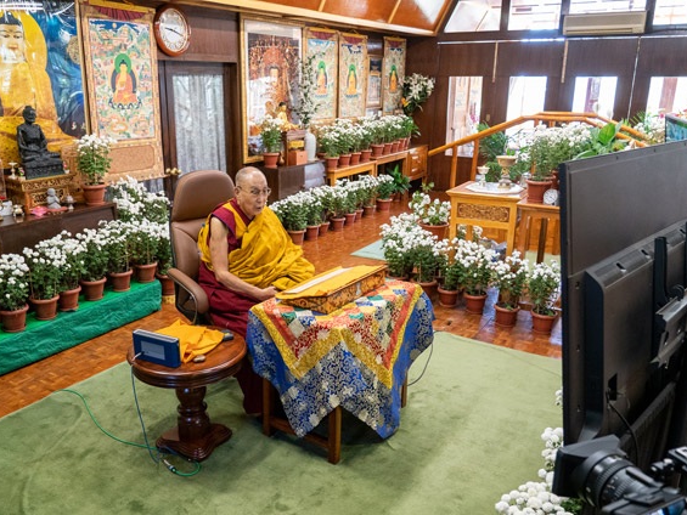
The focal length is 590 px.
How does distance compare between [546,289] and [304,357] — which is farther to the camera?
[546,289]

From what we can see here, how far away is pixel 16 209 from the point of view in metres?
4.21

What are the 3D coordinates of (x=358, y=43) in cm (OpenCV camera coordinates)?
(21, -316, 873)

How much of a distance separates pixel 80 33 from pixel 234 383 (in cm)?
326

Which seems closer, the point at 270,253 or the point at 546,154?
the point at 270,253

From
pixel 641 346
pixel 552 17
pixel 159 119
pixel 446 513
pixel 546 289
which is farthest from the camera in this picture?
pixel 552 17

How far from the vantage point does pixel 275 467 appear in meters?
2.81

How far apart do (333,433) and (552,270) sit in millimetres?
2384

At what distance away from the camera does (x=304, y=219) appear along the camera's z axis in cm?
658

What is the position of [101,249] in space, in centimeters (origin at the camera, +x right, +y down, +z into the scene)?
(-182, -6, 432)

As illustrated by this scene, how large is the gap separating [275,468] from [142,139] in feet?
12.6

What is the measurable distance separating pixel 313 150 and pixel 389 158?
1836 millimetres

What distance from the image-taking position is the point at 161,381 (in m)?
2.50

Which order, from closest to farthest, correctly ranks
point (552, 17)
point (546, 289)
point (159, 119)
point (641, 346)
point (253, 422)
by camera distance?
1. point (641, 346)
2. point (253, 422)
3. point (546, 289)
4. point (159, 119)
5. point (552, 17)

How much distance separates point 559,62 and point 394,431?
781 centimetres

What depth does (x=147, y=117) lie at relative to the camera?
556cm

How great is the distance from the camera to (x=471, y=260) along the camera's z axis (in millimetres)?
4667

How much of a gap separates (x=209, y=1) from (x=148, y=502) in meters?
4.50

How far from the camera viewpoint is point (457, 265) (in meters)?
4.85

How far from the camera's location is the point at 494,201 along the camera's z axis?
16.7ft

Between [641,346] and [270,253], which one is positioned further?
[270,253]

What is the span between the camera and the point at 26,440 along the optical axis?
293cm

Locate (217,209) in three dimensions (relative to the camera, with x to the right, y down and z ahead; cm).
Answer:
(-73, -28, 337)
